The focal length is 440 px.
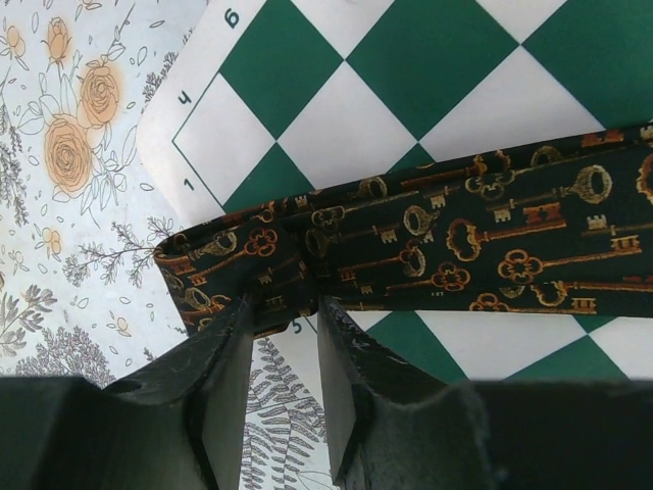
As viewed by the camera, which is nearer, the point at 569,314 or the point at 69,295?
the point at 569,314

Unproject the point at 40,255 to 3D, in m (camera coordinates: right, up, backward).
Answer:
(-0.169, -0.006, -0.244)

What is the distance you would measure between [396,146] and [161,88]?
0.105 meters

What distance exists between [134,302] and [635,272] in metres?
0.202

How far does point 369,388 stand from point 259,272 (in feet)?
0.239

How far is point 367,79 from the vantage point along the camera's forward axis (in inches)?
5.67

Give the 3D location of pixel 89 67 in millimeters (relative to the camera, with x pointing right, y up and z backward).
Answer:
(-113, 84, -199)

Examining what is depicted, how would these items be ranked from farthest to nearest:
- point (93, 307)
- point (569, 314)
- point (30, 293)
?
point (30, 293)
point (93, 307)
point (569, 314)

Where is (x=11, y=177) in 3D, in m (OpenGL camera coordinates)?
(-0.186, 0.040, -0.243)

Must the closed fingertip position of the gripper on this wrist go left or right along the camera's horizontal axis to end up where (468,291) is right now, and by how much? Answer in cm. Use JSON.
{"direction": "right", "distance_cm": 5.6}

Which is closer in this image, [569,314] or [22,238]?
[569,314]

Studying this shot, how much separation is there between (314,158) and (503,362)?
0.300 feet

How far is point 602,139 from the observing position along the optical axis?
0.382 ft

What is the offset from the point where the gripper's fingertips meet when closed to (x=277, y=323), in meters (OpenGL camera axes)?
(-0.002, -0.006, 0.003)

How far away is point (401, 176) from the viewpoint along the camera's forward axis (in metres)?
0.140

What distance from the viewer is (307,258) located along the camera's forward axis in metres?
0.150

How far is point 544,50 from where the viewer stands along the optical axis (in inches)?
4.83

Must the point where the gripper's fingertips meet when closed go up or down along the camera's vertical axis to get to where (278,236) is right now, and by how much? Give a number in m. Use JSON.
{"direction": "up", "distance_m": 0.023}

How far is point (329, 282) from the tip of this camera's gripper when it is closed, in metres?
0.017

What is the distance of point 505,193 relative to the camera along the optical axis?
0.121 meters

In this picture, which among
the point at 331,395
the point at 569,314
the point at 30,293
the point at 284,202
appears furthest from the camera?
the point at 30,293

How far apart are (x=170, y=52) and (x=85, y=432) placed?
0.178 meters

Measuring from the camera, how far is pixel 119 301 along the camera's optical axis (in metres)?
0.219

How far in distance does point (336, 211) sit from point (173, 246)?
2.40 inches

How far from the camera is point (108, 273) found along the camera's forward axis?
0.719 feet

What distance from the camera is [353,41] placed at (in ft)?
0.472

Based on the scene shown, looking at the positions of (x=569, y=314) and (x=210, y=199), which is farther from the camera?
(x=210, y=199)
